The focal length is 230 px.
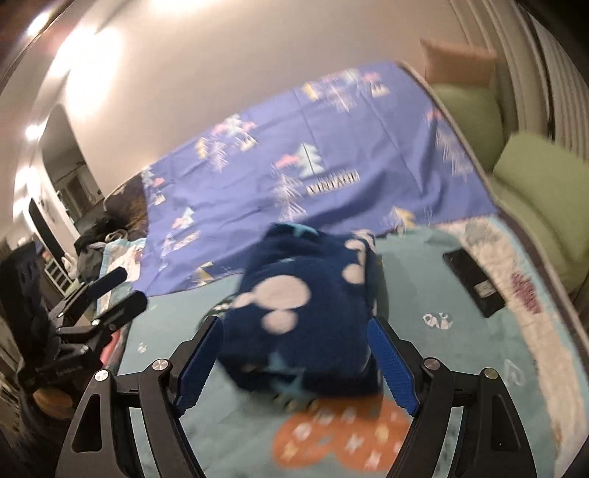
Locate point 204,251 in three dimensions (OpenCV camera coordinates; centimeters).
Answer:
(-30.1, -2.5, 71.2)

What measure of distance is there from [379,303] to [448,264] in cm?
15.5

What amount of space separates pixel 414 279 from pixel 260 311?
25.1 cm

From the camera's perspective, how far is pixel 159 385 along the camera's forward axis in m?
0.061

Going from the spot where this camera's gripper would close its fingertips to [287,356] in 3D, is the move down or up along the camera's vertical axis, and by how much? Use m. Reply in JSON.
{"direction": "down", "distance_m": 0.056}

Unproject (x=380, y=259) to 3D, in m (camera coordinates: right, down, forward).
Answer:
(0.154, 0.001, 0.396)

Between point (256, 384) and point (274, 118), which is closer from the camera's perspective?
point (256, 384)

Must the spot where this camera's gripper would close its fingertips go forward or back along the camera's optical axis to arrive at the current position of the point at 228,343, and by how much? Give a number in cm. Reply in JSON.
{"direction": "forward", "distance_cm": 9.6}

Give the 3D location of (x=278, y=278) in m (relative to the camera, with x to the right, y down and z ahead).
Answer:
(-0.022, 0.024, 0.283)

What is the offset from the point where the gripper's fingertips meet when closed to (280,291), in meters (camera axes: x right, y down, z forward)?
(-0.019, 0.001, 0.134)

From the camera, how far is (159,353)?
354mm

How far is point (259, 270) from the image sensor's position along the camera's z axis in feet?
1.050

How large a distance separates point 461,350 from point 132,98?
5.817ft

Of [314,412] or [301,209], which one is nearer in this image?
[314,412]

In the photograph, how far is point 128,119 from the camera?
0.944m

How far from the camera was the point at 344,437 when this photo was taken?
6.75 inches

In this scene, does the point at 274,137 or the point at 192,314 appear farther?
the point at 274,137

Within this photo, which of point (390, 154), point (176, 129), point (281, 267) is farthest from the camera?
point (176, 129)

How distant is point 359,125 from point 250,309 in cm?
75.2

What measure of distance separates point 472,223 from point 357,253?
351mm

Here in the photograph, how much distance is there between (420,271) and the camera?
0.343 meters

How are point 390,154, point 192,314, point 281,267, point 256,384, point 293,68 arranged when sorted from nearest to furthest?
point 256,384 → point 281,267 → point 192,314 → point 390,154 → point 293,68

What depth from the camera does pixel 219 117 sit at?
3.133 feet

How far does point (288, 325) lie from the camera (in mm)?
224

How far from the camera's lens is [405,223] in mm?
476

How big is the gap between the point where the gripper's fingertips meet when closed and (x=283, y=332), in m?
0.097

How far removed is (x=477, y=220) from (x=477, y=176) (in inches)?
9.27
